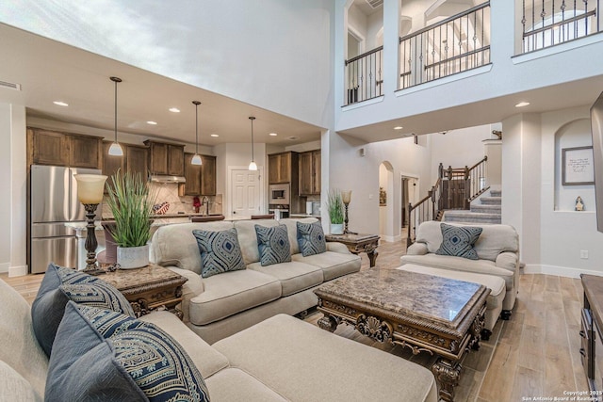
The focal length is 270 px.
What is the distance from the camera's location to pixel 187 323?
6.75 feet

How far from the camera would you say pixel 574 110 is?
13.7 feet

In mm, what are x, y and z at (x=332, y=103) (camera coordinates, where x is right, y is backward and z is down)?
(610, -5473, -1953)

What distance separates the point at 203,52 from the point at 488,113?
4374mm

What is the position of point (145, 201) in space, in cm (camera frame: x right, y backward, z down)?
(-117, -207, 1)

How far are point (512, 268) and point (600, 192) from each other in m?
1.24

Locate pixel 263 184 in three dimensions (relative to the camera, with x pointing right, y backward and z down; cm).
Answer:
(-99, -714, -42)

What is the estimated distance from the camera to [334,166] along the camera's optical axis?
17.9 feet

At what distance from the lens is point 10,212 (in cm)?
425

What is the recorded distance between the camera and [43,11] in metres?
2.39

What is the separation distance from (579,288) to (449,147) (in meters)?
7.12

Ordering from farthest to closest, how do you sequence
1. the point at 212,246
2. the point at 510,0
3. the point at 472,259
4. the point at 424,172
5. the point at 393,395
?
the point at 424,172
the point at 510,0
the point at 472,259
the point at 212,246
the point at 393,395

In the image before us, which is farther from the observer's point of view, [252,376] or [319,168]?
[319,168]

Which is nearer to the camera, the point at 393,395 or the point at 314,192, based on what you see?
the point at 393,395

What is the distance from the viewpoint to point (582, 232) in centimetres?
417

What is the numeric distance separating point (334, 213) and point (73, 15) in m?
3.51

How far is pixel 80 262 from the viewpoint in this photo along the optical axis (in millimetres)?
3574

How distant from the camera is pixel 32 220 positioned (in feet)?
14.0

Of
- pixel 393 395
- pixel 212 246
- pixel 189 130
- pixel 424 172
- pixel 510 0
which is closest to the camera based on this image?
pixel 393 395

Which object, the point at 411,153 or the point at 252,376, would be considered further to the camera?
the point at 411,153

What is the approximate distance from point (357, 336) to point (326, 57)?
4.93 metres

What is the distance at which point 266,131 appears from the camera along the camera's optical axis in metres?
5.76

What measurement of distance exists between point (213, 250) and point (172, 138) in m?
4.96
